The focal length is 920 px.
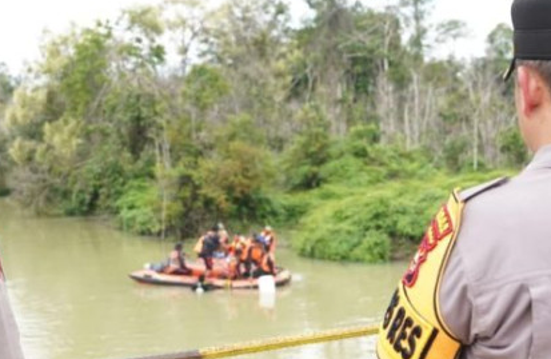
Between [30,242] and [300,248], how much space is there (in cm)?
828

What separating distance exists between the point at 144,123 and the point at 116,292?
1189 centimetres

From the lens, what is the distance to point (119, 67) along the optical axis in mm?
29832

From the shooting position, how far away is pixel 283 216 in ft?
85.5

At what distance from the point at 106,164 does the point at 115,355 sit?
17.0m

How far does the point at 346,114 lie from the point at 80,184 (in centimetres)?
992

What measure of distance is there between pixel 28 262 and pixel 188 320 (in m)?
8.33

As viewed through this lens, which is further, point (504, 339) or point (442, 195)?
point (442, 195)

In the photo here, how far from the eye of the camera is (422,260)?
1.32 meters

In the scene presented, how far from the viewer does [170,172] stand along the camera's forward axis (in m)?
25.4

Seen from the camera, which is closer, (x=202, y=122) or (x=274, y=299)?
(x=274, y=299)

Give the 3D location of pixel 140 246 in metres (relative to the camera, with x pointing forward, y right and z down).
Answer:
(24.85, -3.62, 1.78)

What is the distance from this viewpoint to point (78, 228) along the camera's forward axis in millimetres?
28754

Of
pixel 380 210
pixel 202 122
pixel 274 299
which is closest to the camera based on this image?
pixel 274 299

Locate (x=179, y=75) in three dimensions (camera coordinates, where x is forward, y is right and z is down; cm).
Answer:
(3010, -316, -343)

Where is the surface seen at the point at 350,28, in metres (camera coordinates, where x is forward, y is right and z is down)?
(34.60, 2.83, -5.73)

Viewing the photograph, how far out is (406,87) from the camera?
3431 centimetres

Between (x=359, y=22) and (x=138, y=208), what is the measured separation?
12.3 meters

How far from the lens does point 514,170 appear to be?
27.9 meters

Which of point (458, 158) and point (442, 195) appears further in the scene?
point (458, 158)

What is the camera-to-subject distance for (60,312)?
16657mm

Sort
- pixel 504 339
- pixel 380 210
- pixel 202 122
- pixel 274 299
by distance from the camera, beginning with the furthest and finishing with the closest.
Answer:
pixel 202 122 > pixel 380 210 > pixel 274 299 > pixel 504 339

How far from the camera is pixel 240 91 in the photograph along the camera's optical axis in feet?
106
